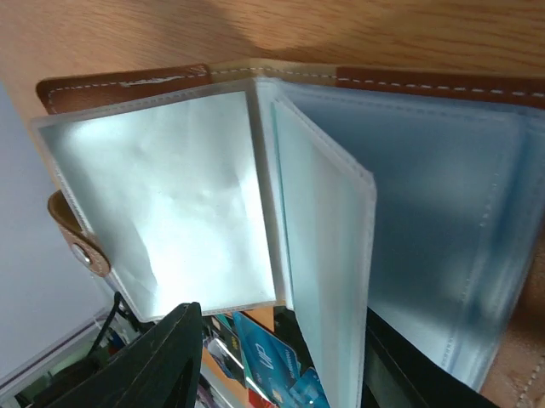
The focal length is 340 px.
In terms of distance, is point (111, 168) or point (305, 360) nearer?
point (111, 168)

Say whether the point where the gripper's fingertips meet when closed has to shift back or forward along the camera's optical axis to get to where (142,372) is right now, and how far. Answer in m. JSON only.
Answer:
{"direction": "back", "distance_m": 0.036}

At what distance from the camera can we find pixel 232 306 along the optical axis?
0.140m

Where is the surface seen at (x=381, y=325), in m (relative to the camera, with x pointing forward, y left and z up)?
(0.076, -0.026, -0.028)

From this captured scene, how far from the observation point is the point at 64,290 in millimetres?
676

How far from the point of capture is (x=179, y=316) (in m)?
0.082

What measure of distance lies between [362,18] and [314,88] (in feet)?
0.067

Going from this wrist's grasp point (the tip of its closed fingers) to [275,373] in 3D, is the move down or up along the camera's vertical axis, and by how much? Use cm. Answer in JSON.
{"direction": "down", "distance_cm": 7.6}

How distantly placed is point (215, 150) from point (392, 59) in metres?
0.055

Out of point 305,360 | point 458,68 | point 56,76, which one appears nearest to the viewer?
point 458,68

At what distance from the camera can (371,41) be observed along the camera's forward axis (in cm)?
7.2

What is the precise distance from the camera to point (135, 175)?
102 mm

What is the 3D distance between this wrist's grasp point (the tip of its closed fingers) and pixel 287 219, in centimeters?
3.3

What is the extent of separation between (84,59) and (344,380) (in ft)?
0.663

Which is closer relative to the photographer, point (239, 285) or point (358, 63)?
point (358, 63)

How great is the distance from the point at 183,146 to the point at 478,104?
0.247 feet

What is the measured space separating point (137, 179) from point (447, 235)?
0.088 metres

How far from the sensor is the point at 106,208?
0.349 ft

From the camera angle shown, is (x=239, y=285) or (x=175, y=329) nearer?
(x=175, y=329)

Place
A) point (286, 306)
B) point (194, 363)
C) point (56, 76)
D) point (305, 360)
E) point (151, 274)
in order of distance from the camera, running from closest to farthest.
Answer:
1. point (194, 363)
2. point (151, 274)
3. point (286, 306)
4. point (305, 360)
5. point (56, 76)

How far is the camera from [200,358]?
3.96 inches

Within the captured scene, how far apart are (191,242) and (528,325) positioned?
0.099m

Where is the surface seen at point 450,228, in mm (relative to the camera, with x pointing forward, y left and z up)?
(79, -42, -6)

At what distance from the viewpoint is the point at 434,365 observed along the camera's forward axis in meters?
0.060

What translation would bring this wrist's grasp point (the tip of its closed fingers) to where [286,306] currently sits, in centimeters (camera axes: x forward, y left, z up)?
(5.1, -0.7, -1.2)

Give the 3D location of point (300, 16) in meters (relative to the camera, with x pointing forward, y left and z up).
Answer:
(0.081, -0.007, 0.045)

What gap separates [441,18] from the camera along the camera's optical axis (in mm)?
61
